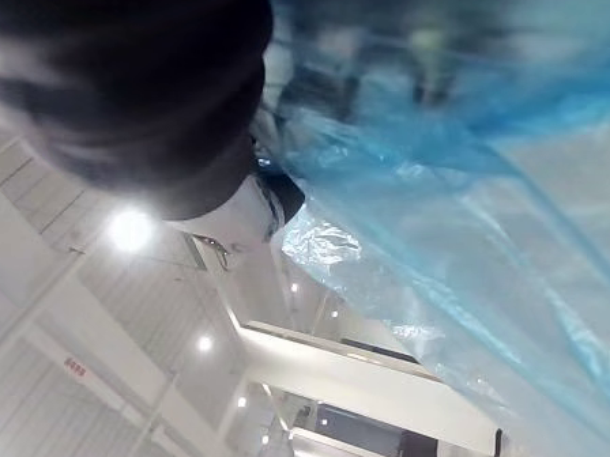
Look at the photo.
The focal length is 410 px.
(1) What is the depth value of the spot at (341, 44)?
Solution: Around 11.5 cm
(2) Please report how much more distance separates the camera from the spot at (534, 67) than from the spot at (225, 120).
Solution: Around 4.9 cm
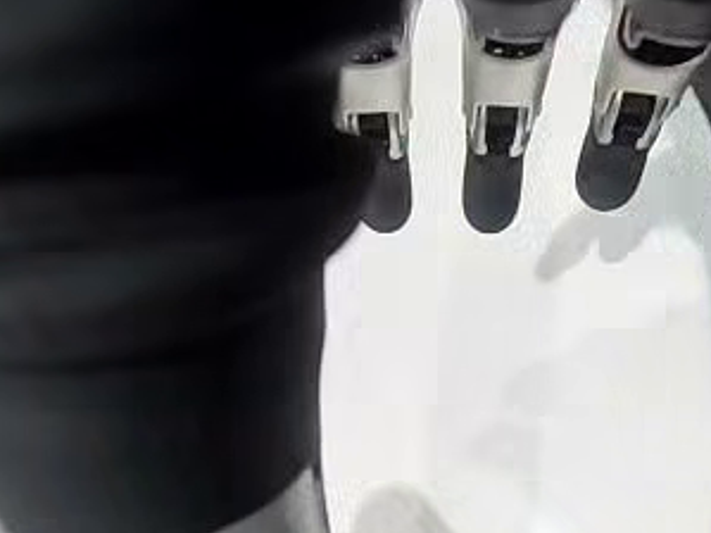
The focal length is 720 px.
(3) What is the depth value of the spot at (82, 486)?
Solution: Around 5.6 cm
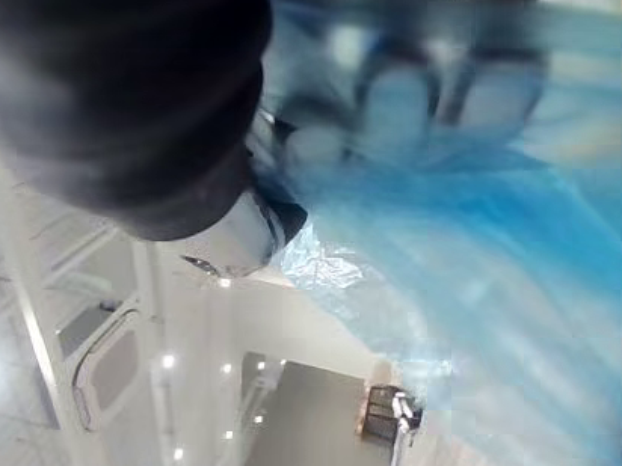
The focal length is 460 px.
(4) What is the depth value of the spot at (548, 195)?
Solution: Around 11.5 cm
